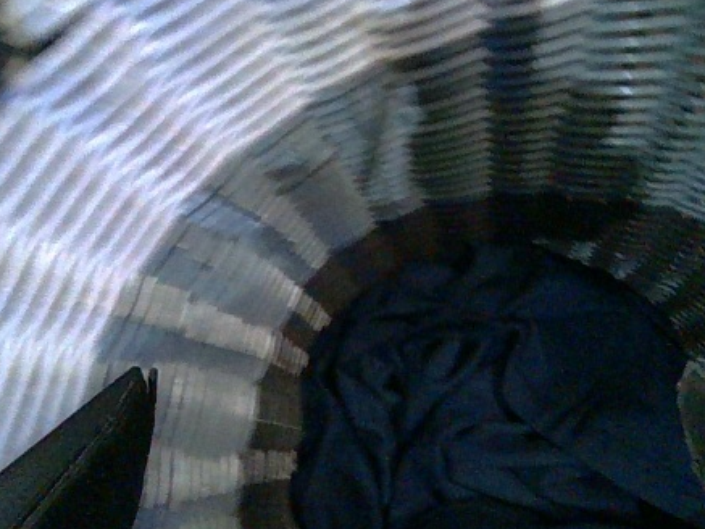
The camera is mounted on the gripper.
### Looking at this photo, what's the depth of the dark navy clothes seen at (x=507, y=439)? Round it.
I'd estimate 37 centimetres.

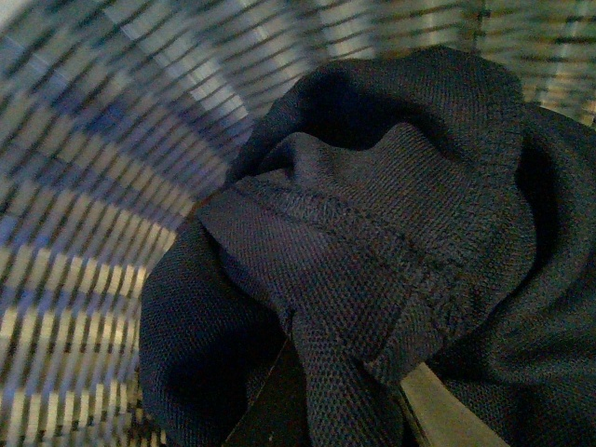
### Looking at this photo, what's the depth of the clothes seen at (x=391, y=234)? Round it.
I'd estimate 7 centimetres.

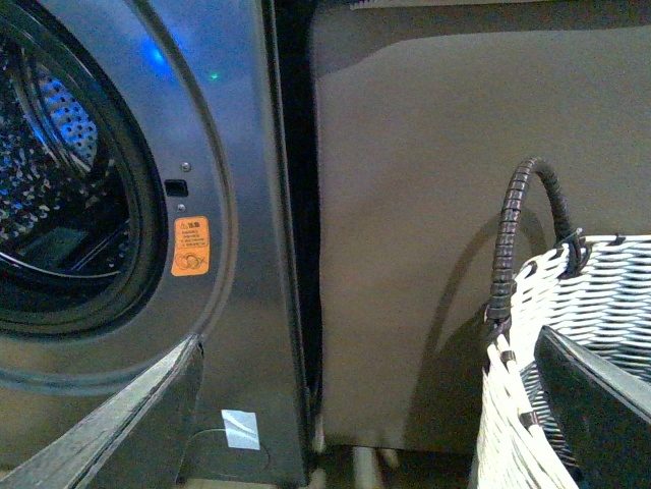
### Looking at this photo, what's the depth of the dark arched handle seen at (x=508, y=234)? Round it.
I'd estimate 22 centimetres.

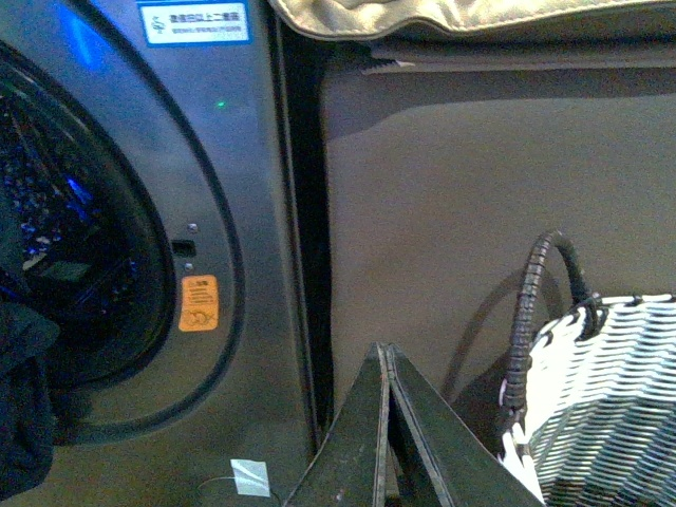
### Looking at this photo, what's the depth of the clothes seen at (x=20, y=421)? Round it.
I'd estimate 39 centimetres.

